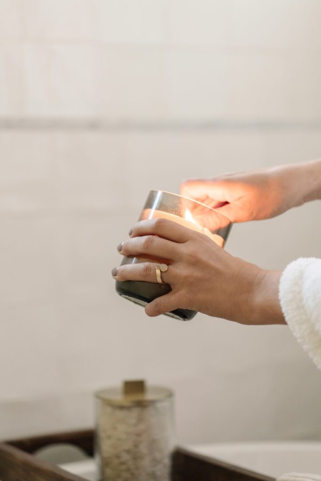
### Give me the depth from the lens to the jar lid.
Estimated at 1.15 m.

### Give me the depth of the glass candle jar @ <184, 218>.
Estimated at 0.91 m.

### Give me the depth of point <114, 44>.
Estimated at 1.38 m.

